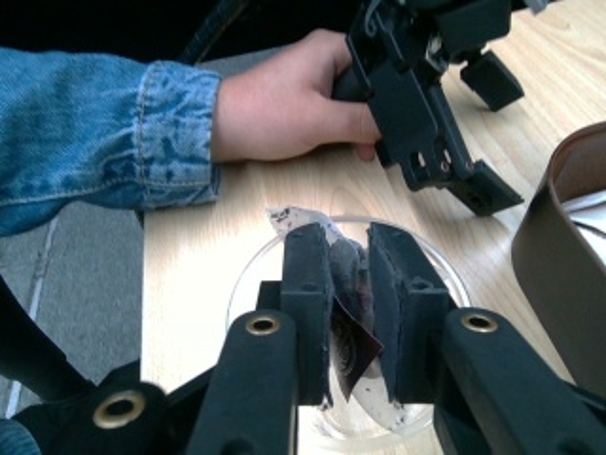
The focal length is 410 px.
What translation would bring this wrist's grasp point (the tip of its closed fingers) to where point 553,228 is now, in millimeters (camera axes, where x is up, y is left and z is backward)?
(6, -93, -55)

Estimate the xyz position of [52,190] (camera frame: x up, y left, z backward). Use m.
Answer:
(0.021, 0.140, -0.231)

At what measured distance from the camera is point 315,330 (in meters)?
0.077

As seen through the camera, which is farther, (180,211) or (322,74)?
(180,211)

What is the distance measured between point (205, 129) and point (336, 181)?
89 mm

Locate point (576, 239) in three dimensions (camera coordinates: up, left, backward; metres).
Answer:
(-0.005, -0.104, -0.154)

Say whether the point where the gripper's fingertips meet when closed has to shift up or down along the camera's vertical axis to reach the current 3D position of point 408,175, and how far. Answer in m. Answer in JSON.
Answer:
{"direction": "up", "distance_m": 0.032}

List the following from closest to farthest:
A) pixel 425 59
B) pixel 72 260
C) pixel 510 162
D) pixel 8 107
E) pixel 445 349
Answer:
pixel 445 349
pixel 425 59
pixel 8 107
pixel 510 162
pixel 72 260

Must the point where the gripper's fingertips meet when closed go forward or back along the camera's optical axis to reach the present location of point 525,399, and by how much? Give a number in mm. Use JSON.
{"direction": "back", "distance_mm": 59}

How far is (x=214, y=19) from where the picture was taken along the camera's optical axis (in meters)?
0.243

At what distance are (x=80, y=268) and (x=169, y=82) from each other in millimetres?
1113

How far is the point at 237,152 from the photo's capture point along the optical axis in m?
0.253

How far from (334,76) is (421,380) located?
19.6 cm

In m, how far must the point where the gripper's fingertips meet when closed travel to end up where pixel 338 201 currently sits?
0.150

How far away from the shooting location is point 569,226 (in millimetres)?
157

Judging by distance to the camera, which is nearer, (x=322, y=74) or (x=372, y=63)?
(x=372, y=63)

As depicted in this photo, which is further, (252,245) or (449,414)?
(252,245)

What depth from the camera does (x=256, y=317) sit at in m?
0.072

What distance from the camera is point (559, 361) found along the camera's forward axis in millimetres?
186

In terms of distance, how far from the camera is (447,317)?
7.3 centimetres

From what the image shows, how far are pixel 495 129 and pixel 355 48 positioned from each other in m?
0.128

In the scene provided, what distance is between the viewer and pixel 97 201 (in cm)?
24.9

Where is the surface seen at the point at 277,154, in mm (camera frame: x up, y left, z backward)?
(45, 16, -254)

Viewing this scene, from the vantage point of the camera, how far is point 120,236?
4.025ft

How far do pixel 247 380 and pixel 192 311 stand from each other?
182mm

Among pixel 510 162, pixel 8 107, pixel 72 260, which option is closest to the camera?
pixel 8 107

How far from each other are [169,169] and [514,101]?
0.746 feet
